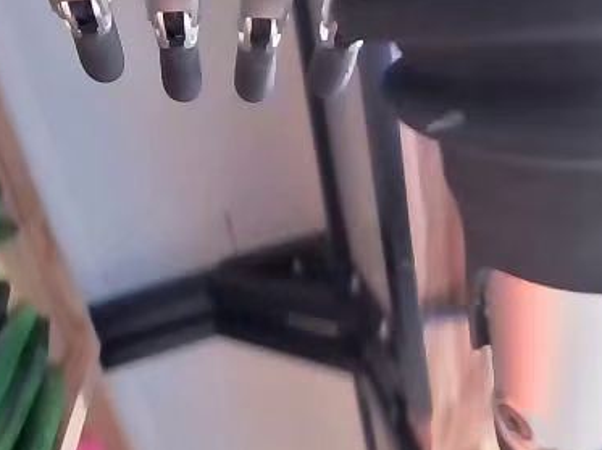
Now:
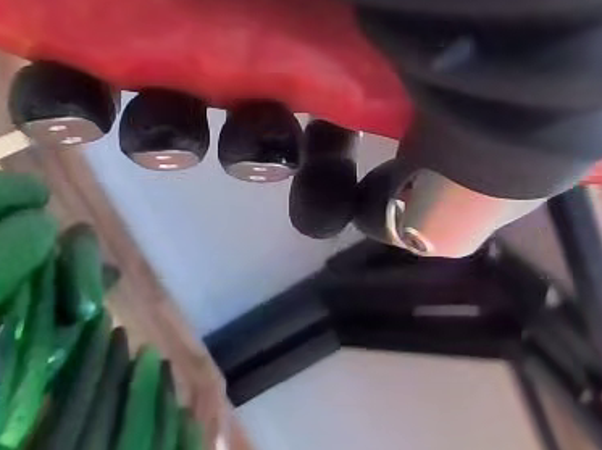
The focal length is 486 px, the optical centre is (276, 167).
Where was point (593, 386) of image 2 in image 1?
[397, 404]
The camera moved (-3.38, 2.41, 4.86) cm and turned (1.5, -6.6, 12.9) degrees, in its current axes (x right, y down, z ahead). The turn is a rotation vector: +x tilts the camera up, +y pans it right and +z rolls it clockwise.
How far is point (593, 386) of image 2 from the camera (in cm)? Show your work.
In image 1: (397, 404)
Lens distortion: small
Corrected for the turn = (397, 404) rotated by (-1.5, 6.6, -12.9) degrees = (515, 389)
Disparity in x = 515 − 593 = -78 px
Pixels from centre = 515 − 276 = 239 px
Depth = (focal length × move right − pixels from centre × move ahead) / disparity = (486 × (-3.38) − 239 × 4.86) / (-78) = (-1642.68 − 1161.54) / (-78) = -2804.22 / (-78) = 36.0 cm
